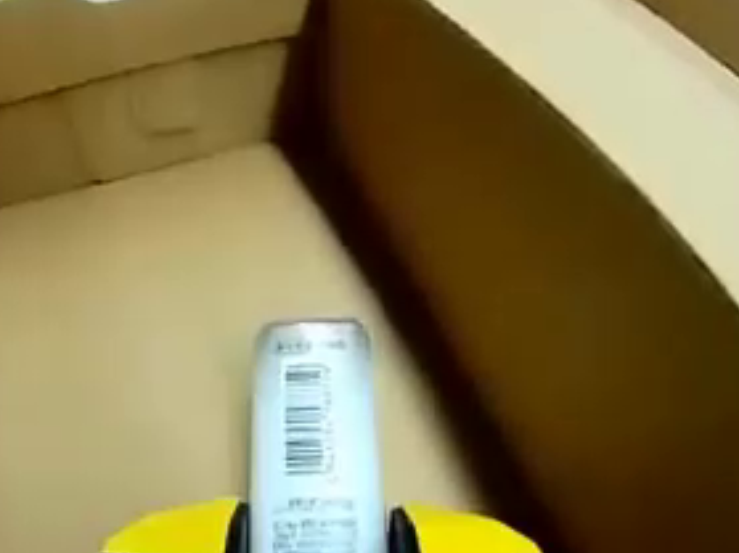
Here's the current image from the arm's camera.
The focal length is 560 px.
- point (356, 549) z distance from camera: 9.9 centimetres
- point (382, 538) z distance from camera: 10.2 centimetres
- point (496, 392) z distance from camera: 15.1 centimetres
- point (329, 300) z distance from camera: 18.1 centimetres
- point (546, 257) z distance from camera: 12.0 centimetres
- point (332, 25) z distance from camera: 18.9 centimetres
